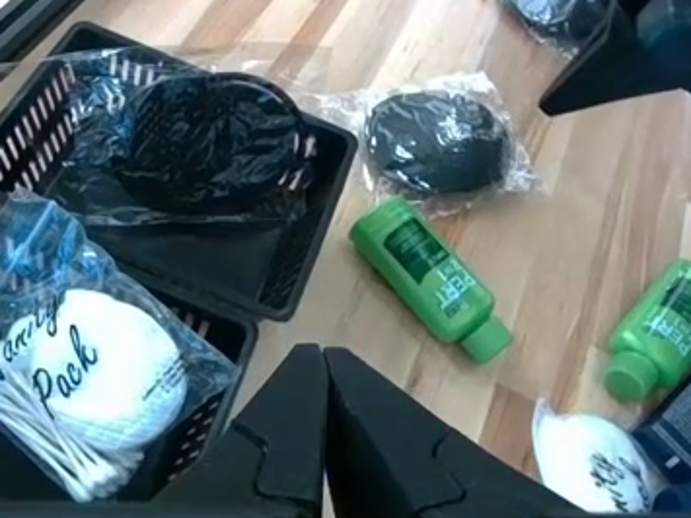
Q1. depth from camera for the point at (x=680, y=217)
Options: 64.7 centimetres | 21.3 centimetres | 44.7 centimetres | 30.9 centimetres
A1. 44.7 centimetres

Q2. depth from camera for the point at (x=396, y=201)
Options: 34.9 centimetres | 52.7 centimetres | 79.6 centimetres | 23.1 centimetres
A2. 34.9 centimetres

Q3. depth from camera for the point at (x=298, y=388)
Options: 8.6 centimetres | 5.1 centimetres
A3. 8.6 centimetres

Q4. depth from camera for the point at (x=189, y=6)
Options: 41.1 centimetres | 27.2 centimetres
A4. 41.1 centimetres

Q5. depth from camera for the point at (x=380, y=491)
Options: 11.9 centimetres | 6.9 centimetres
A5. 6.9 centimetres

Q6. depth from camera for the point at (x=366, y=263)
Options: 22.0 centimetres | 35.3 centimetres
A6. 35.3 centimetres

